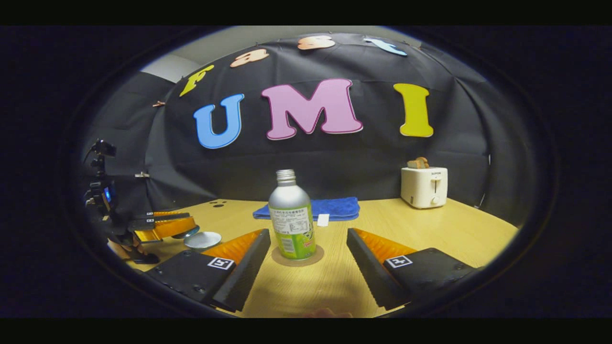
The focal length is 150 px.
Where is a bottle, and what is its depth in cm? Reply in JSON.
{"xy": [289, 207], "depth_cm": 19.2}
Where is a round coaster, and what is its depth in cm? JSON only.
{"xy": [285, 262], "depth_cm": 21.6}
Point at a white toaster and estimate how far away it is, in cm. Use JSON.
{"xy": [423, 180], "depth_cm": 34.6}
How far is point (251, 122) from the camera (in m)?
0.50
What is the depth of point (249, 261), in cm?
8.0
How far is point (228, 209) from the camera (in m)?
0.53
